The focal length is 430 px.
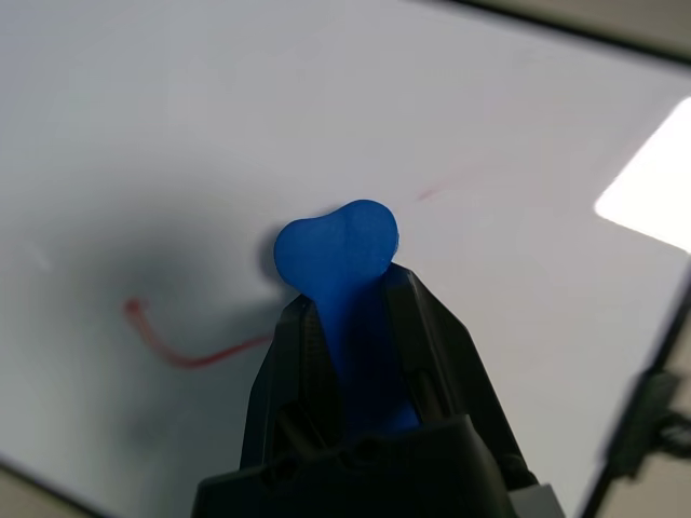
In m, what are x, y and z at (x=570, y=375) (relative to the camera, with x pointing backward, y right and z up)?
(-0.151, 0.083, -0.042)

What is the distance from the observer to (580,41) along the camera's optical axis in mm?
137

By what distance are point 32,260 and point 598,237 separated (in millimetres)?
205

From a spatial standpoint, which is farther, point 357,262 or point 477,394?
point 357,262

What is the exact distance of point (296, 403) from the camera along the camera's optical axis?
8.7cm

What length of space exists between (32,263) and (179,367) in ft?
0.22

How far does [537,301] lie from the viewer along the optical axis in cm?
14.8

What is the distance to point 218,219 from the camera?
15.2 centimetres

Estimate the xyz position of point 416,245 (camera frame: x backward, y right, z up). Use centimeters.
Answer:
(-14.9, 2.7, 0.5)

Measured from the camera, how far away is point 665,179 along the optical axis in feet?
0.46

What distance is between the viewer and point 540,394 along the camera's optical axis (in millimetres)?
152

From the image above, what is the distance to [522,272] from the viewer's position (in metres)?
0.15

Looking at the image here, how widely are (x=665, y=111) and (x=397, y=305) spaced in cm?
11.5

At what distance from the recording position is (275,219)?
0.15 metres

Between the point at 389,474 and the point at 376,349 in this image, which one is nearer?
the point at 389,474

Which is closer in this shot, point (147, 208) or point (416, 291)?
point (416, 291)

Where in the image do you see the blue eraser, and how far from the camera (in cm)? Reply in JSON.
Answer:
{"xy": [339, 249], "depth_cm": 12.5}

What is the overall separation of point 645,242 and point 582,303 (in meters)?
0.03
